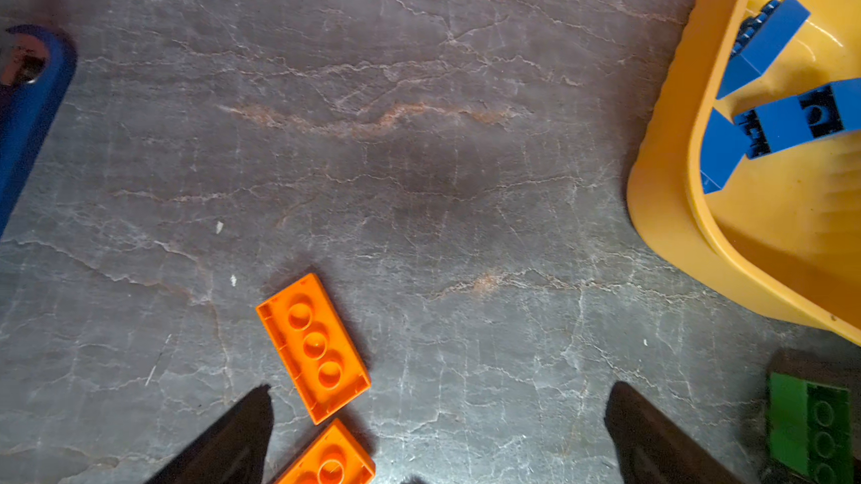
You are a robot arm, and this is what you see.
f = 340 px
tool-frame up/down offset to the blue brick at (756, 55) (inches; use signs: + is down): -3
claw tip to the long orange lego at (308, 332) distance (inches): 4
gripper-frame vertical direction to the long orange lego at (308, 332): down
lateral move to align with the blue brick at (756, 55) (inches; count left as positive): -8
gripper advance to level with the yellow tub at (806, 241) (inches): 5
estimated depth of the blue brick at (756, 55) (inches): 9
